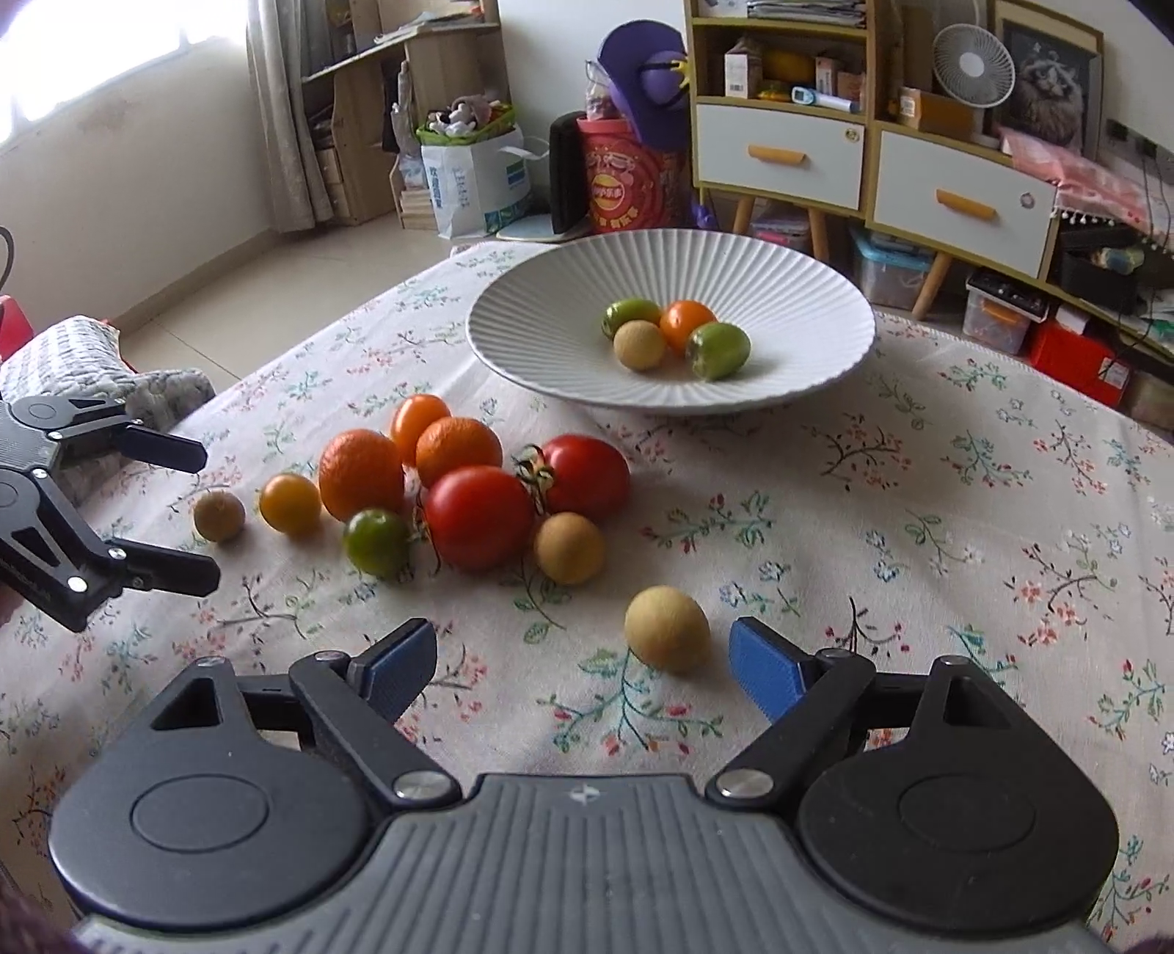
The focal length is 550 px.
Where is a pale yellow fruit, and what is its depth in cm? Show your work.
Location: (666, 628)
Opposite edges: (667, 585), (667, 674)
Apparent size = 674 - 585 = 89 px
True size ≈ 2.7 cm
Depth = focal length × true size / apparent size = 550 × 2.7 / 89 = 16.7 cm
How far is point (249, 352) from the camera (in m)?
1.15
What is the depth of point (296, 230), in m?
1.81
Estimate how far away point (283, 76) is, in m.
1.36
